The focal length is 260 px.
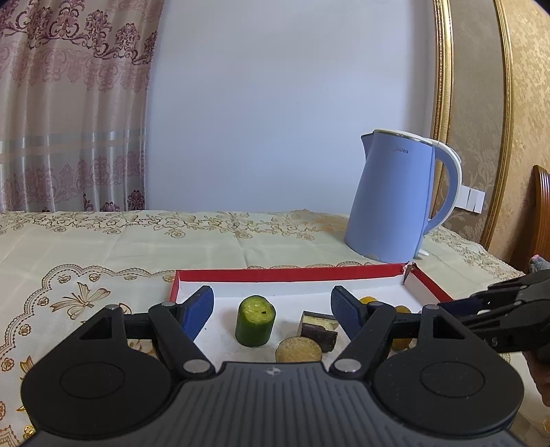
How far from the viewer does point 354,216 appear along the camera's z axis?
469mm

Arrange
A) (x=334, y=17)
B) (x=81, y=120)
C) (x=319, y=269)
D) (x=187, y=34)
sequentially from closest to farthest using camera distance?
(x=319, y=269) → (x=81, y=120) → (x=334, y=17) → (x=187, y=34)

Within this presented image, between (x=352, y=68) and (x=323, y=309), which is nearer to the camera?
(x=323, y=309)

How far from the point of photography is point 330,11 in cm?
76.5

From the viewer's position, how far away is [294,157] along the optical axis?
1.03 metres

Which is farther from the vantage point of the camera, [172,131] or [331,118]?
[172,131]

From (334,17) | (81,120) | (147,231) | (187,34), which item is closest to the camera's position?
(147,231)

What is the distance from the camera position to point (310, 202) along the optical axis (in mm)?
1083

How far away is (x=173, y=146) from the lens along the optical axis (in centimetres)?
109.6

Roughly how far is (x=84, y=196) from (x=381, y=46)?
137.3 cm

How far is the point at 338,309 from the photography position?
13.0 centimetres

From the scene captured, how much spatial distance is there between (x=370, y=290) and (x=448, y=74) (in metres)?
0.91

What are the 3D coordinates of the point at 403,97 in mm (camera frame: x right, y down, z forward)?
(519, -521, 835)

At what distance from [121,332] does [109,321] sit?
0.01 m

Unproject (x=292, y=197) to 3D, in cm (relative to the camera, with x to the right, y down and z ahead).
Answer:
(8.4, -13.1, 108.9)

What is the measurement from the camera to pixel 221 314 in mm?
257

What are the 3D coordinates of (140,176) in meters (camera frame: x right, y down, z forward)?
(-0.662, -0.262, 1.150)

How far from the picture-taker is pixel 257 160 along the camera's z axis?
1.06 metres

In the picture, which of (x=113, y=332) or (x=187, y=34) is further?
(x=187, y=34)

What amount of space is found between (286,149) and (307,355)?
3.099ft

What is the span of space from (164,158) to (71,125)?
50.7 cm

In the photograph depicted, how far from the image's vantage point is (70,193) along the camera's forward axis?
727 millimetres

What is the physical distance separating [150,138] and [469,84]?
1.43 m
